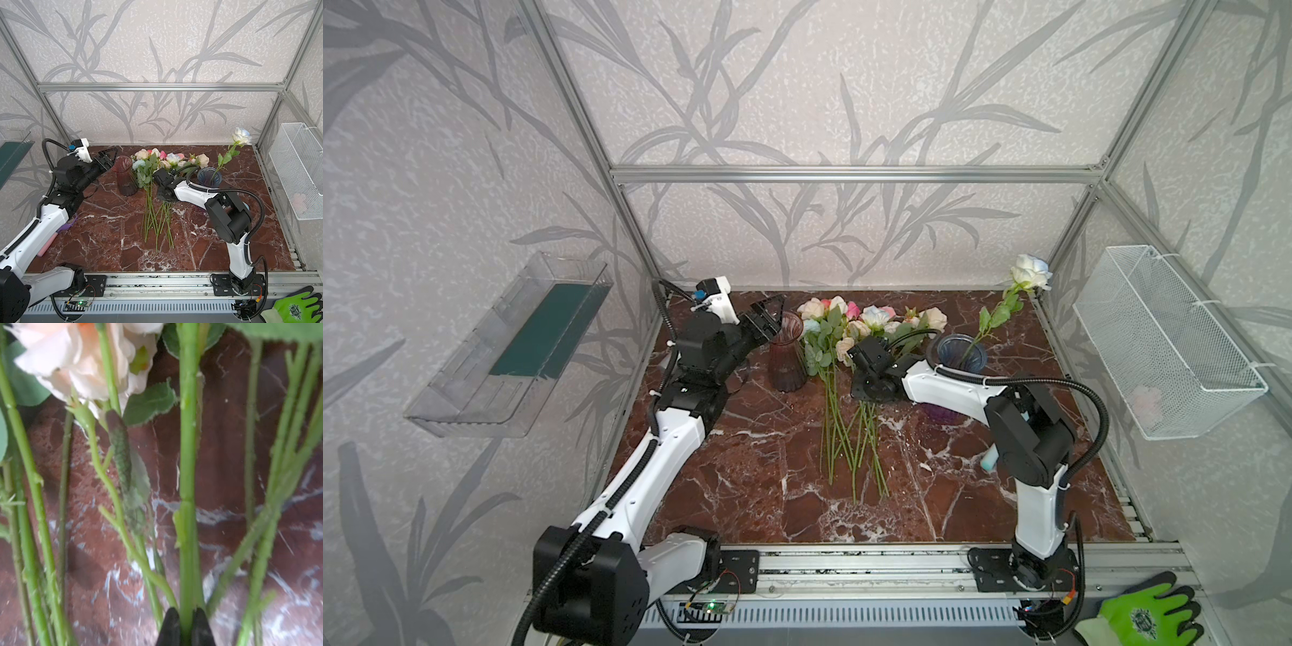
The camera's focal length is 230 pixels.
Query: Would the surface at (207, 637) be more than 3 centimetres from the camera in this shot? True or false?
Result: true
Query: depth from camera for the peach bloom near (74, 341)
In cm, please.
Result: 9.7 centimetres
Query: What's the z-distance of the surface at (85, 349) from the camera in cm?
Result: 10.0 centimetres
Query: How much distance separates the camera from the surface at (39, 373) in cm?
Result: 10.3 centimetres
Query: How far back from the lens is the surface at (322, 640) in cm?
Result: 11.1 centimetres
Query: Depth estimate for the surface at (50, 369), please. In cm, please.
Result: 10.1 centimetres
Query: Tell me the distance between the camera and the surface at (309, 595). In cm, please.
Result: 11.3 centimetres
